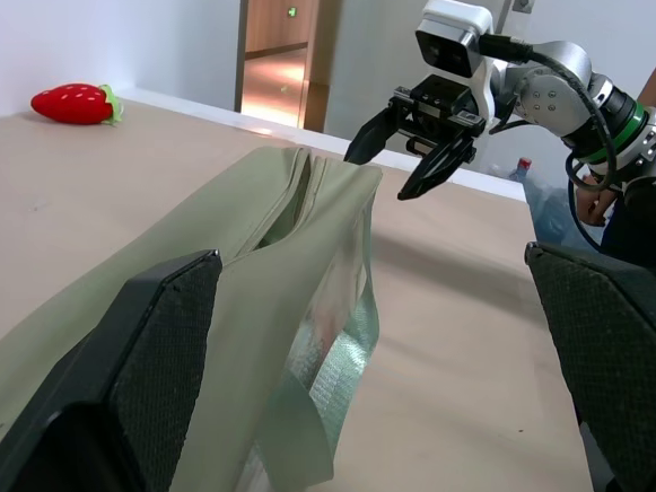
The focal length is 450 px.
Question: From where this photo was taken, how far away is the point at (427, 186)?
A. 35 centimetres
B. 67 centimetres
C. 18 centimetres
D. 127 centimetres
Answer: A

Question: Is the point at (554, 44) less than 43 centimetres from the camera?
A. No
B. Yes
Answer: B

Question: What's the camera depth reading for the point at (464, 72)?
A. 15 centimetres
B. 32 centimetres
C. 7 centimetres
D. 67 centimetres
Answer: B

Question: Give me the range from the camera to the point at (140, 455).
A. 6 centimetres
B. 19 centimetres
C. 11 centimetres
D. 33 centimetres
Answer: A

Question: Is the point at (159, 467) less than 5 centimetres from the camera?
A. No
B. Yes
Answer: A

